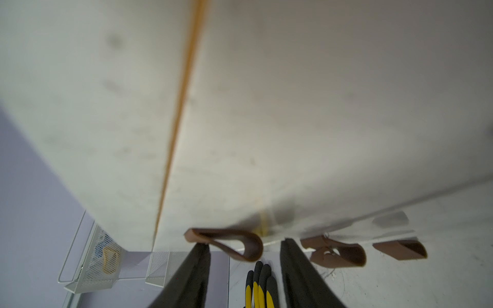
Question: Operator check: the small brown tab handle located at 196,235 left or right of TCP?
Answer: Left.

